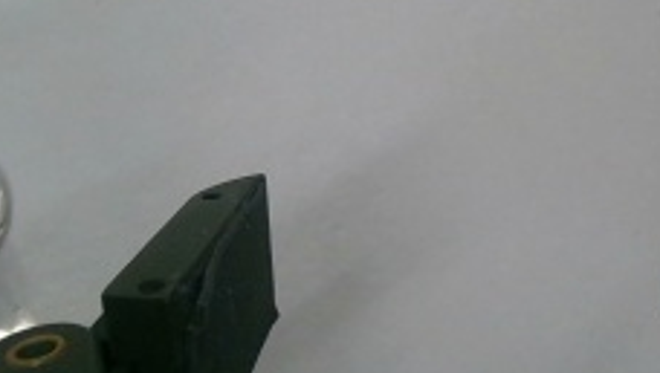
Who's closer to the camera, the spot at pixel x=369, y=339 or the spot at pixel x=398, y=39? Format: JSON
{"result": "spot at pixel x=369, y=339"}
How far does the spot at pixel x=140, y=13 lie from the point of view of this shot? Report lengths in centimetres. No need to be exact. Format: JSON
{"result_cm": 17}
Please estimate how far the spot at pixel x=276, y=15 lies from the spot at pixel x=560, y=299. Report lengths in centimetres. No need to be exact. Format: JSON
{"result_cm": 11}
Give the depth of the spot at pixel x=276, y=15 relative to the camera. Report lengths in centimetres. No need to be exact. Format: JSON
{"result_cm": 18}
If I'm looking through this camera, how far away is the spot at pixel x=316, y=102? Report lengths in centimetres. No need to be exact. Format: JSON
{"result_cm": 17}
How much is the distance from the spot at pixel x=296, y=50 to the spot at pixel x=398, y=39? Report lengths in centimetres. No need to be exact. Format: JSON
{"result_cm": 3}
What's the camera's distance to the spot at pixel x=560, y=299? Report lengths in centimetres. No need to be exact. Format: JSON
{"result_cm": 16}
distance the spot at pixel x=369, y=339 and the spot at pixel x=140, y=13
Report lengths in centimetres. No need to be exact. Format: JSON
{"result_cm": 10}
